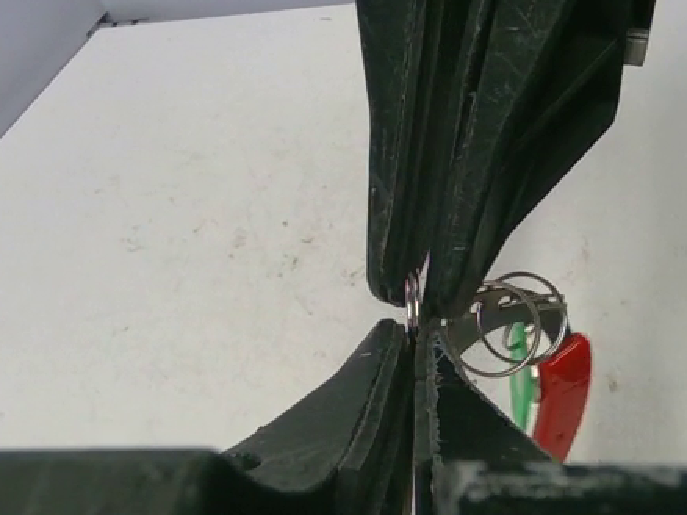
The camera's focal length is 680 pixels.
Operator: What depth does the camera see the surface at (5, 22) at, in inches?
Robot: 30.0 inches
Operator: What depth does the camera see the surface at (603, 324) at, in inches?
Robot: 14.7 inches
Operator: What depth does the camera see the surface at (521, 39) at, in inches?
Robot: 5.1 inches
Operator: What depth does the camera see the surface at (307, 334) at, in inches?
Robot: 17.2 inches
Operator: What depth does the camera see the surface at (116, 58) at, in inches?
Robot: 30.4 inches
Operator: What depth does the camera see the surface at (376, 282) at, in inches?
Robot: 6.1 inches
